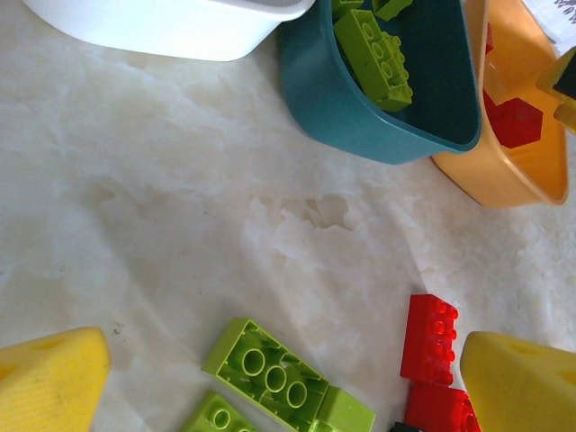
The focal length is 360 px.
Prompt: State whether the white tub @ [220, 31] appears left or right of the gripper.
Response: left

Prompt: What's the left-right separation from the fingertips to the red lego @ [428, 355]? Answer in inches. Number only. Use signs: + is left.
Response: -4.1

Prompt: Tell me whether the lime green brick @ [214, 414] sits left of the fingers. Reply YES or NO.
Response: YES

Prompt: After a 2 in push forward along its pointing axis, is the end effector still shy of the red lego @ [428, 355]? Reply YES or NO.
Response: YES

Prompt: In the tool frame, what's the up-or-down component of the offset to the white tub from the tool axis? Answer in inches. Number only. Positive means down.
Response: -3.1

Prompt: gripper pushed 7 in where it points... still short of the white tub? Reply YES or NO.
Response: NO

Prompt: What's the depth to the lime green brick @ [214, 414]? Answer in inches. Number only.
Response: 6.6

